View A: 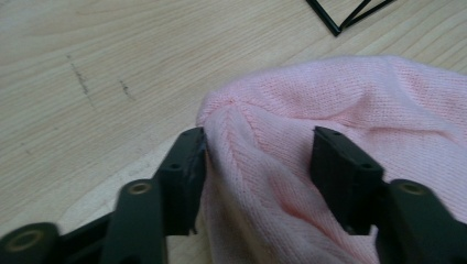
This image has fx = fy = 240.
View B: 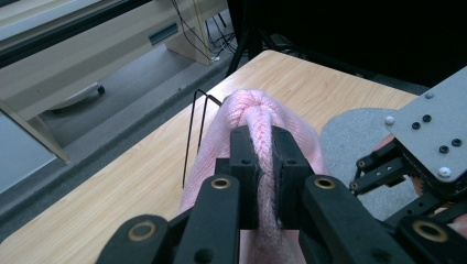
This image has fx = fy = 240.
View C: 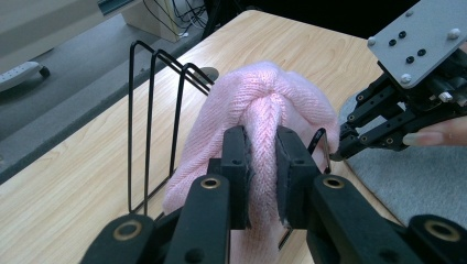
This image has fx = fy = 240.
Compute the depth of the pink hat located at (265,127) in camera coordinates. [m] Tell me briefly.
Close to 0.097 metres.
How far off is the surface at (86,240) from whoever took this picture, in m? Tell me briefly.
About 0.269 metres.
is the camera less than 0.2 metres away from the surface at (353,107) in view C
No.
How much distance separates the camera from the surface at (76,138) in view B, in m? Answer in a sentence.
That's 1.500 metres.
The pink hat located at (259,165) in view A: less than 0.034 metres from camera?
No.
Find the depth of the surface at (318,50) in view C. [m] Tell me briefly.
0.450 metres from the camera.
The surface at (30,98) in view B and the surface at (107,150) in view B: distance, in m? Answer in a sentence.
The distance is about 0.439 metres.
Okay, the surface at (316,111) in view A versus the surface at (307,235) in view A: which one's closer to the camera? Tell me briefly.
Going with the surface at (307,235) in view A.
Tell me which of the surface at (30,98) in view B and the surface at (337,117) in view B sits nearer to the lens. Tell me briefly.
the surface at (337,117) in view B
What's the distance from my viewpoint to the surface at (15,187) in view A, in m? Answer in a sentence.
Its depth is about 0.130 metres.
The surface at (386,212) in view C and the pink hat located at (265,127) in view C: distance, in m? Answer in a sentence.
That's roughly 0.240 metres.
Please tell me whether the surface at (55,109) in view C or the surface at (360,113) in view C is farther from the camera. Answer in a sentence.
I think the surface at (55,109) in view C.
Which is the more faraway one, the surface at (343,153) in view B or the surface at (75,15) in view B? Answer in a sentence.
It would be the surface at (75,15) in view B.
